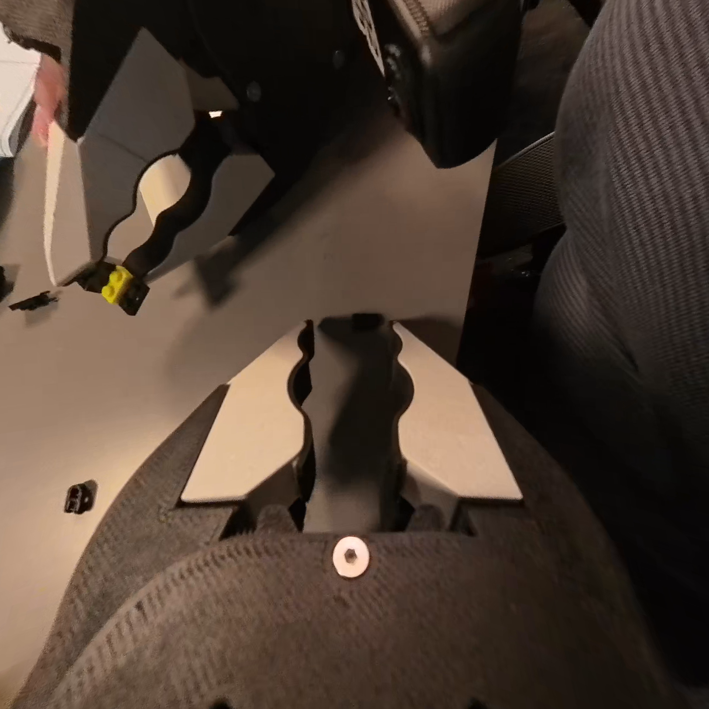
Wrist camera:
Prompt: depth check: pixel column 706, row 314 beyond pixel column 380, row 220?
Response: no

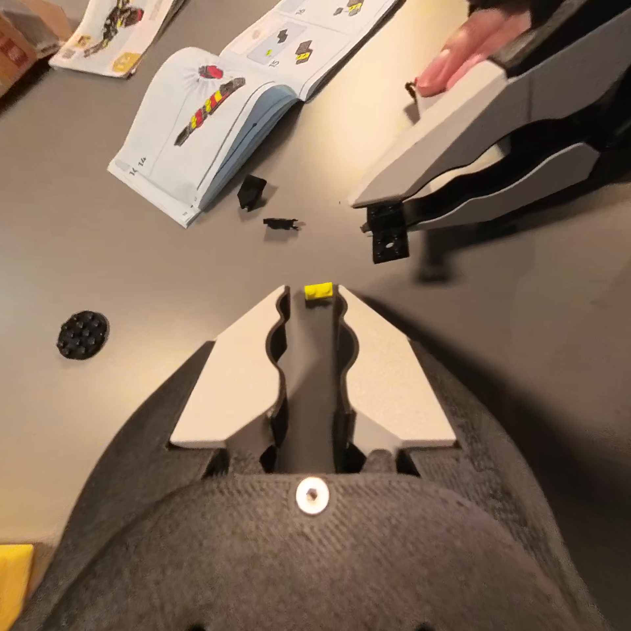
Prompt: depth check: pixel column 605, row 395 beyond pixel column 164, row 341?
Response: no

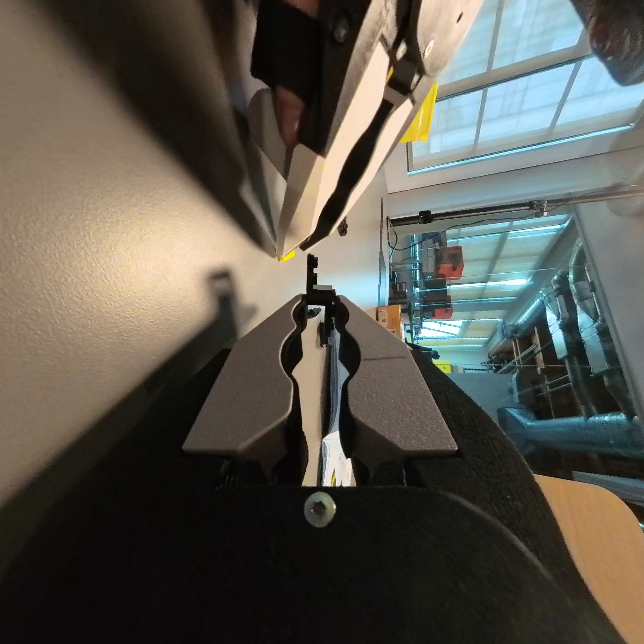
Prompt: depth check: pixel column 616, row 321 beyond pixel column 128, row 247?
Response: yes

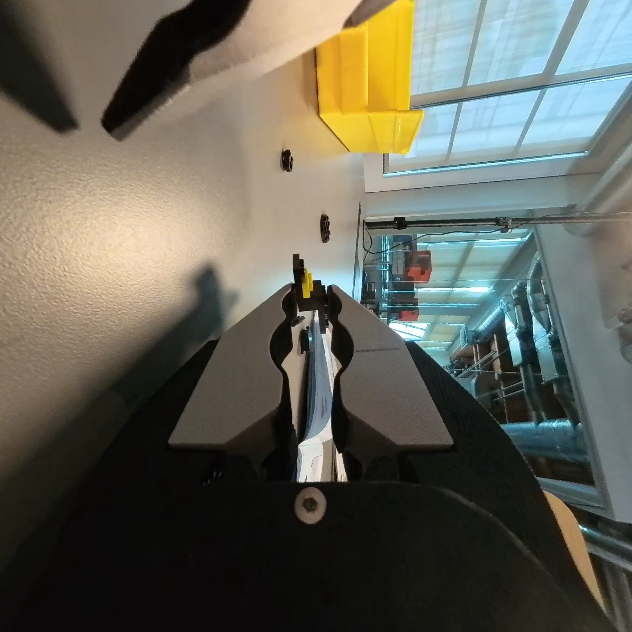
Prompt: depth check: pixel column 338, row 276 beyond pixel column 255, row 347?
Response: yes

